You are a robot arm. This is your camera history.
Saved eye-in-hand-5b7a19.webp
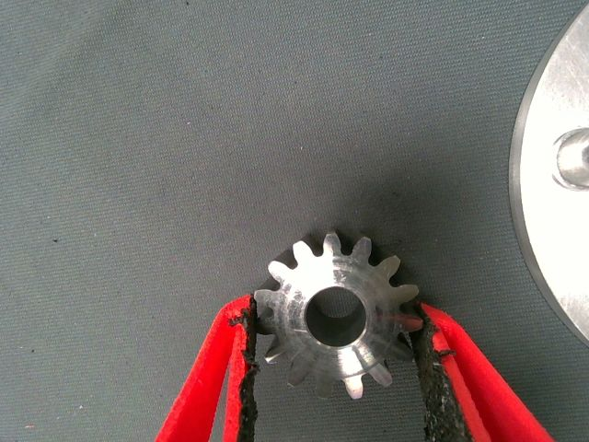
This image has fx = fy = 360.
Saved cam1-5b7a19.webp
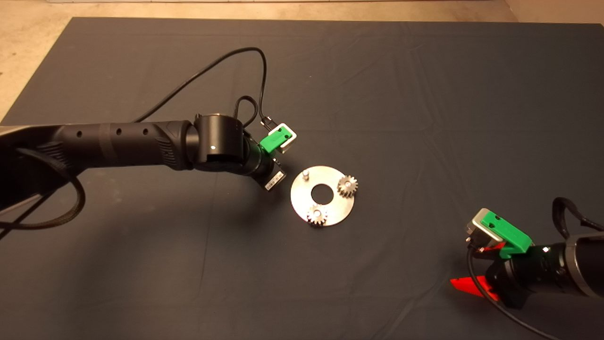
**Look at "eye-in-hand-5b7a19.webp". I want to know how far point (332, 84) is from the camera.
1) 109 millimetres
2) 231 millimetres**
1

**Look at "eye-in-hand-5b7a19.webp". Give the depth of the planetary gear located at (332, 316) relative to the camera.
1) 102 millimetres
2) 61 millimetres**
1

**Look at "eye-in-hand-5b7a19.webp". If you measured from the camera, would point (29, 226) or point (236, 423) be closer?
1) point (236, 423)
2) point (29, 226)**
1

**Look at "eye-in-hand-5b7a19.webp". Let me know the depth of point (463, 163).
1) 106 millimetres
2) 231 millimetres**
1

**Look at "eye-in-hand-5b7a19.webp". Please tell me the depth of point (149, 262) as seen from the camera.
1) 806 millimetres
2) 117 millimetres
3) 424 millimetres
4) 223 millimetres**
2

